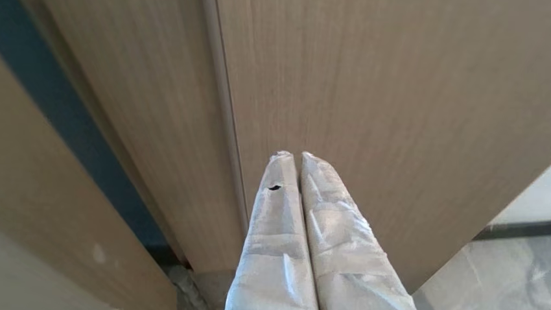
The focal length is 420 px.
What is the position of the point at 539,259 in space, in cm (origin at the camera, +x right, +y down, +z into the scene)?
(47.3, 18.9, 75.8)

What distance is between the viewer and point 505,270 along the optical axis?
2.447 feet

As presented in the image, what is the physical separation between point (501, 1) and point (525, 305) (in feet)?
2.365

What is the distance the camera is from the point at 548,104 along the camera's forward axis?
0.213m

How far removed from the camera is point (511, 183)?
288 mm

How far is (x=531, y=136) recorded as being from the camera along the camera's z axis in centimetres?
23.7

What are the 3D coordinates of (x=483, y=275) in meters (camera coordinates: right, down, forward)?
(0.365, 0.214, 0.741)

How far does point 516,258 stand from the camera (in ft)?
2.488

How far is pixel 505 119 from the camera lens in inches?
8.73

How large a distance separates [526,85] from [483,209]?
0.506 ft

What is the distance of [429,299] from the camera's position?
0.717 metres

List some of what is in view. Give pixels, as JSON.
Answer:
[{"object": "brown wooden door", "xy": [395, 92]}]

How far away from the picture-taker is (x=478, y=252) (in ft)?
2.507
